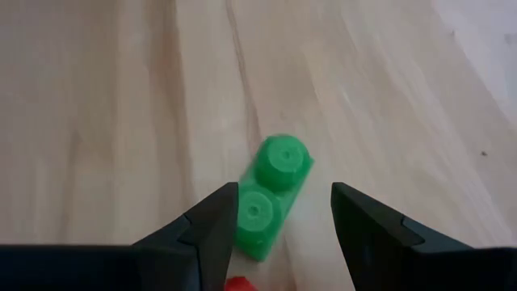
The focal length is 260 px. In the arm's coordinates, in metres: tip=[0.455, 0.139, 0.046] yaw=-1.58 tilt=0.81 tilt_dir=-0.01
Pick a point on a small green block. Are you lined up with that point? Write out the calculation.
Small green block: pixel (275, 175)
Spot straight below the gripper: (282, 203)
Offset right in the image: about -0.003 m
Offset up in the image: about 0.014 m
Image right, in the arm's axes = (cos(yaw), sin(yaw)) = (cos(-1.58), sin(-1.58)) = (-0.009, -1.000)
Image up, in the arm's axes = (-sin(yaw), cos(yaw)) = (1.000, -0.009)
Move = offset right * image right + offset up * image up = -0.003 * (-0.009, -1.000) + 0.014 * (1.000, -0.009) = (0.014, 0.003) m
Goal = tip + move = (0.455, 0.139) + (0.014, 0.003) = (0.469, 0.142) m
Distance to move = sqrt(0.014^2 + 0.003^2) = 0.014 m
Lined up (within 0.02 m)? 0.014 < 0.02, so yes
